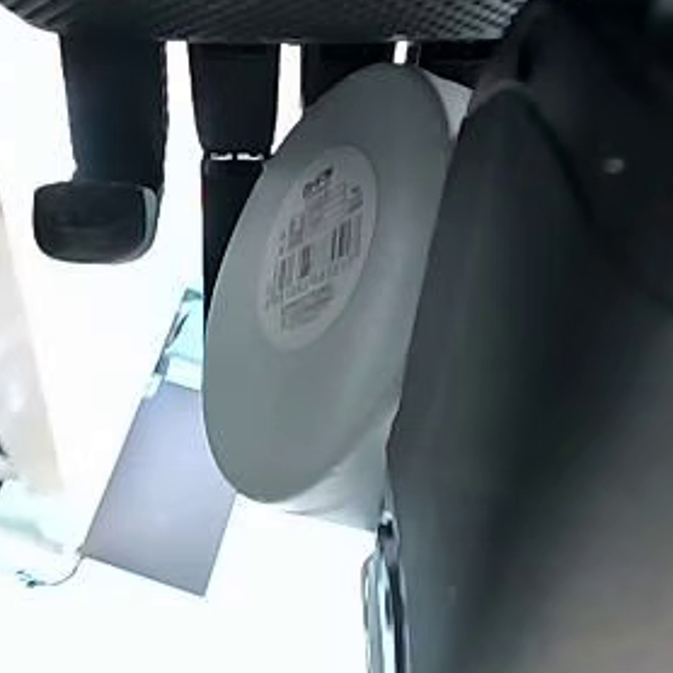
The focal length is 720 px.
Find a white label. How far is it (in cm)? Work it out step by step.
Location: (320, 240)
Endpoints: (288, 346), (346, 149)
Apparent size = √((346 − 288)² + (346 − 149)²) = 205 px
Actual size ≈ 2.8 cm
Distance = focal length × actual size ÷ apparent size = 720 × 2.8 ÷ 205 = 9.8 cm
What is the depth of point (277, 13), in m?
0.089
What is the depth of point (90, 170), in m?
0.132
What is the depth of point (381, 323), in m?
0.083
